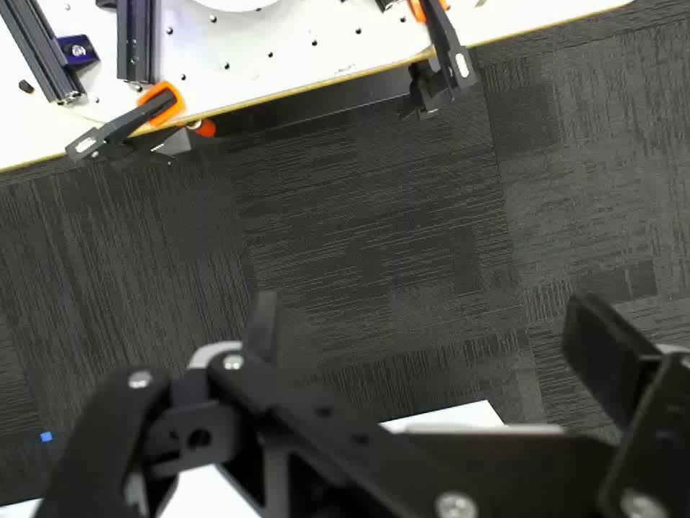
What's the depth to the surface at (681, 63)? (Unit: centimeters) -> 126.9 cm
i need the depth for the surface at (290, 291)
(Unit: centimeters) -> 131.6 cm
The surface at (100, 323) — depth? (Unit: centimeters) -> 130.8 cm
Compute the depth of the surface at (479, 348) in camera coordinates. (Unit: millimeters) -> 1358 mm
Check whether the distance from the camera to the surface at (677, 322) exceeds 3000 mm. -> No
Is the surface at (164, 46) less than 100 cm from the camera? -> Yes
